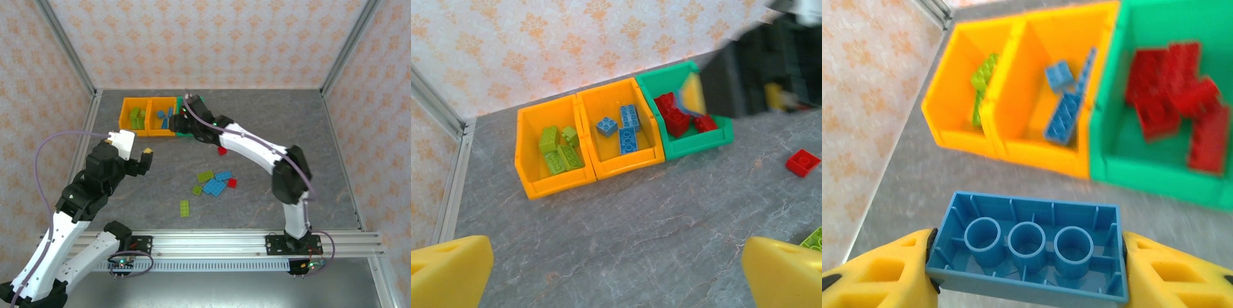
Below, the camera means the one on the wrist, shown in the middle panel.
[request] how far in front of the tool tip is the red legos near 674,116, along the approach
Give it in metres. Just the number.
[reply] 0.385
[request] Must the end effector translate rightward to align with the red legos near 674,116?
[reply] yes
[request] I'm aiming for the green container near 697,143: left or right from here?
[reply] right
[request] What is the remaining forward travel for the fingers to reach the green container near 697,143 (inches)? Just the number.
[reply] 12.7
